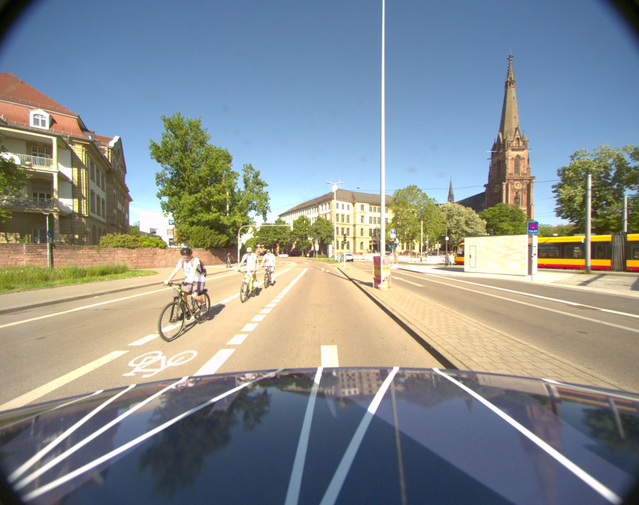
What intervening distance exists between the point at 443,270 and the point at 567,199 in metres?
42.2

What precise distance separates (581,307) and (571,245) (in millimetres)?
20376

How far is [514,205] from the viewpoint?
77.6m

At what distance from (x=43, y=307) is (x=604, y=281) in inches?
1048

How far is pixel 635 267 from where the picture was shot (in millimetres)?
18043

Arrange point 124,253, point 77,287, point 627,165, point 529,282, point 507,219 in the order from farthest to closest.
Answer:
1. point 507,219
2. point 627,165
3. point 124,253
4. point 529,282
5. point 77,287

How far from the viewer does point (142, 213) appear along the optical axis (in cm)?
7150

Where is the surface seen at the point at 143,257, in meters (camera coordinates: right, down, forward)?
(-17.79, 0.21, 22.50)

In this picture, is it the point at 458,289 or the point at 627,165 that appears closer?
the point at 458,289

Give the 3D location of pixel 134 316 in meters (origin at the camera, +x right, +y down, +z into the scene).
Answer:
(-5.35, 1.78, 6.45)

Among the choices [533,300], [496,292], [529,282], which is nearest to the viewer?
[533,300]

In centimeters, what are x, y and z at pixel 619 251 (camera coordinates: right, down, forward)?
(2494, -26, 1872)

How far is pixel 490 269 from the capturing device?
1641 centimetres

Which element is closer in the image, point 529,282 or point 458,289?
point 458,289

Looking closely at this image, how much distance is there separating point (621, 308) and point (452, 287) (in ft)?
16.3

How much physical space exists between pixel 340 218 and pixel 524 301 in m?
69.2

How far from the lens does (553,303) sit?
25.4 ft

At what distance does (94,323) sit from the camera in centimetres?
589

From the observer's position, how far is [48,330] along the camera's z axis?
545 centimetres

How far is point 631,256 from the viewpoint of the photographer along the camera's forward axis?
1822cm

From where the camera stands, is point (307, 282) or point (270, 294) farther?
point (307, 282)

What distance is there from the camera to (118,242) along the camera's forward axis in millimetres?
21201

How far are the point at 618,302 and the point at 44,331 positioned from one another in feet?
56.2
